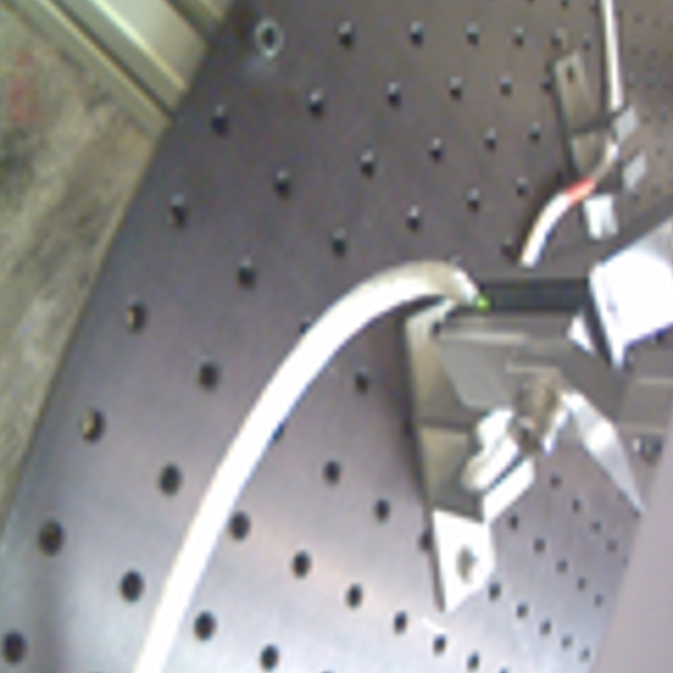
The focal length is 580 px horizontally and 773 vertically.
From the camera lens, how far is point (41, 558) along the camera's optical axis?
0.435 ft

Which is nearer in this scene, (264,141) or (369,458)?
(264,141)

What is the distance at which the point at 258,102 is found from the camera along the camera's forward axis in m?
0.172

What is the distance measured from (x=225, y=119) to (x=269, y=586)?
107mm

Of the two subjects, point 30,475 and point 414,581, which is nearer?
point 30,475

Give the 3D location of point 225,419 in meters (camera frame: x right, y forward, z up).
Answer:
(-0.032, 0.164, -0.018)

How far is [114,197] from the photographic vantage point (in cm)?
28.1

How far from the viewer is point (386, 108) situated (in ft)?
0.663

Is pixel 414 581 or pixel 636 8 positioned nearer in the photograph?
pixel 414 581

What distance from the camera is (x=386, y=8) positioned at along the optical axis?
203 mm

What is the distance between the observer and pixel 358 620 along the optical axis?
19.2cm

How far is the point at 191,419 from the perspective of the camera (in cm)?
15.8

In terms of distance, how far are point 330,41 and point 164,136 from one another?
65 millimetres

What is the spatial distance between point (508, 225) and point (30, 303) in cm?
22.2

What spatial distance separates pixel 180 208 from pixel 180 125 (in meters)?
0.018

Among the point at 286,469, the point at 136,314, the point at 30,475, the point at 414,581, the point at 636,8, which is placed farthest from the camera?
the point at 636,8

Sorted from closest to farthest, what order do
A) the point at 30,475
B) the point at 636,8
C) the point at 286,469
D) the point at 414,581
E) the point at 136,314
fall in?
the point at 30,475, the point at 136,314, the point at 286,469, the point at 414,581, the point at 636,8

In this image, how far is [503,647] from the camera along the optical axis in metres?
0.241

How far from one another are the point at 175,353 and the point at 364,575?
0.088 m

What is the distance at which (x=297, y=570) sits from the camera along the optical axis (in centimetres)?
18.4

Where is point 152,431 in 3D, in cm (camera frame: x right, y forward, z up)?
(-4.9, 15.2, -1.9)

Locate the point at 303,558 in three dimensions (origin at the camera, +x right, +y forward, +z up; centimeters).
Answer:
(-1.1, 18.4, -5.4)

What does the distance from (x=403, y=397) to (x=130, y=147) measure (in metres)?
0.178
